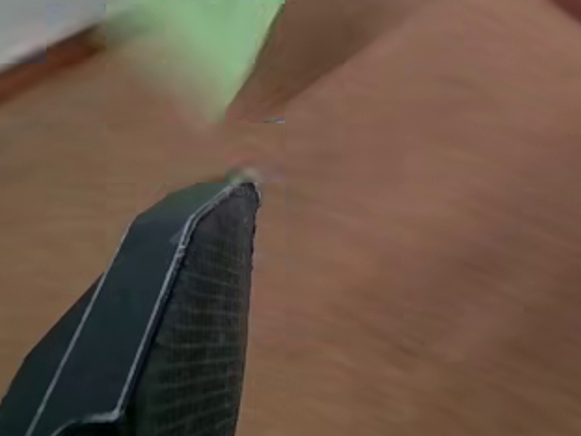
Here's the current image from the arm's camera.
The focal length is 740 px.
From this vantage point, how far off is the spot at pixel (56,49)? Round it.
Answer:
33 cm.
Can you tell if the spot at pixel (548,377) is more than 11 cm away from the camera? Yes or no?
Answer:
Yes.
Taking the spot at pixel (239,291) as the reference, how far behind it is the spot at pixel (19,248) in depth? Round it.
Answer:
18 cm.
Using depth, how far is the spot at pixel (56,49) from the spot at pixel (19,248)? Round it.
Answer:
11 cm.
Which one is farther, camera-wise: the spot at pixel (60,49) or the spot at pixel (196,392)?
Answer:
The spot at pixel (60,49).
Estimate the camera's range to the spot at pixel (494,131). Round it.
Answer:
25 cm.
